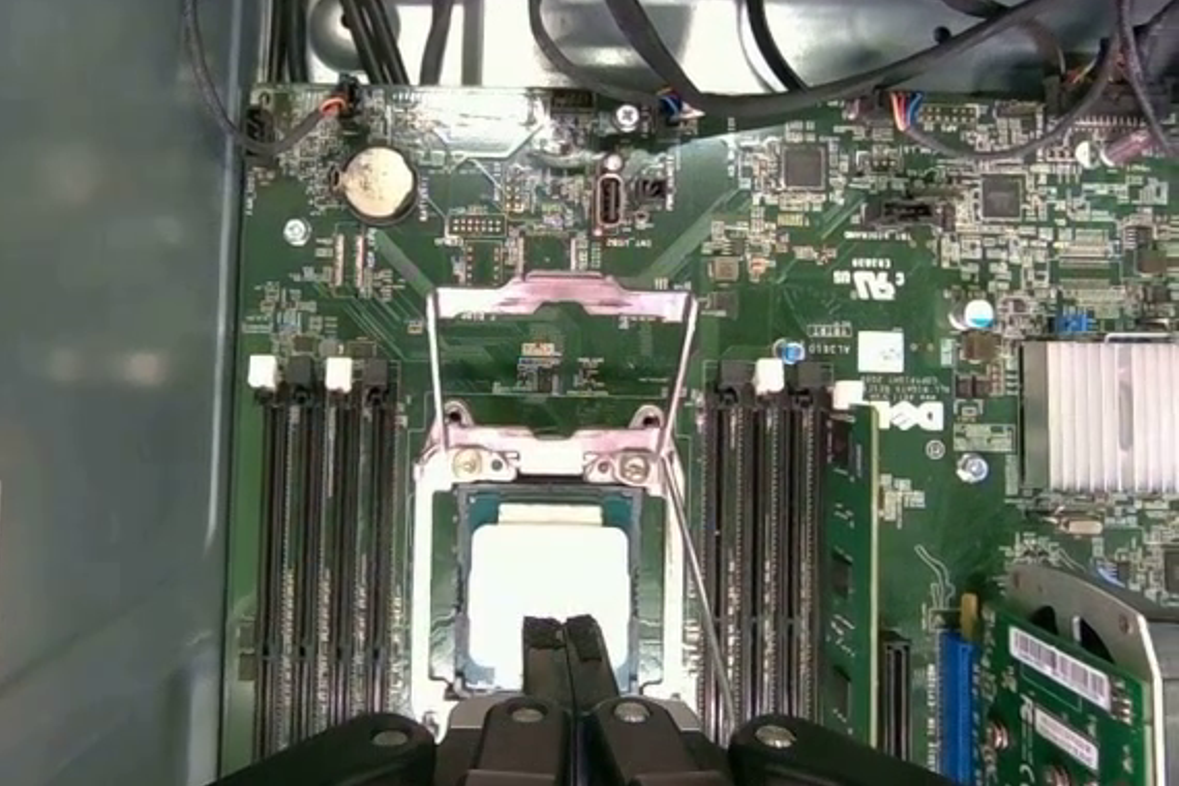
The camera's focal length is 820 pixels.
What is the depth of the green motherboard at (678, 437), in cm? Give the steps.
True size ≈ 22.5 cm
Edges: (236, 426), (1022, 446)
Size in the image = √((1022 − 236)² + (446 − 426)²) = 786 px
Depth = focal length × true size / size in the image = 820 × 22.5 / 786 = 23.5 cm
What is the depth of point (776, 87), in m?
0.250
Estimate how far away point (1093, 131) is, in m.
0.237
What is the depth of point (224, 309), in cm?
23.0
